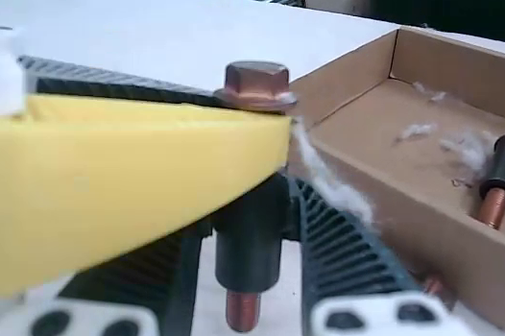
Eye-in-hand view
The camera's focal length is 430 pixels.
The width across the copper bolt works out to 2 centimetres.
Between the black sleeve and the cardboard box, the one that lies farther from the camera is the cardboard box.
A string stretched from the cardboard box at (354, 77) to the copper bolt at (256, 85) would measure 22 centimetres.
